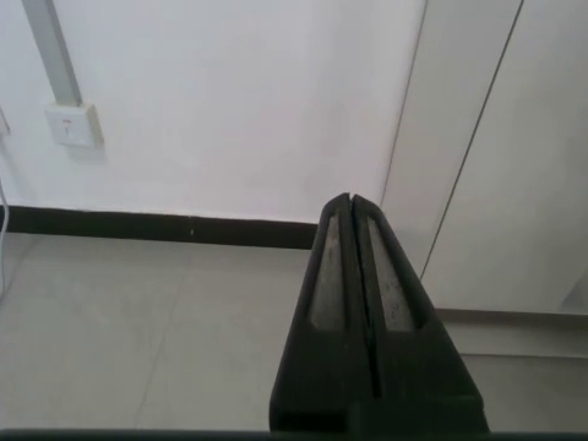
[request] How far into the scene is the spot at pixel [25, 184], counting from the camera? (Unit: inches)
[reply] 26.9 in
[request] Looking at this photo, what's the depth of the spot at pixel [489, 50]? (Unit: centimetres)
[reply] 34.8 cm
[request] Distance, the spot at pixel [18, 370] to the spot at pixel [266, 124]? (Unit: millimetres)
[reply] 503 mm
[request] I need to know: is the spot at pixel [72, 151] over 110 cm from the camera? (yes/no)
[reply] no
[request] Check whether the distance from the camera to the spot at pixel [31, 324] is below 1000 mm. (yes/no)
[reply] yes
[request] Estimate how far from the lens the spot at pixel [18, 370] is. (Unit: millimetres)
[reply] 570 mm
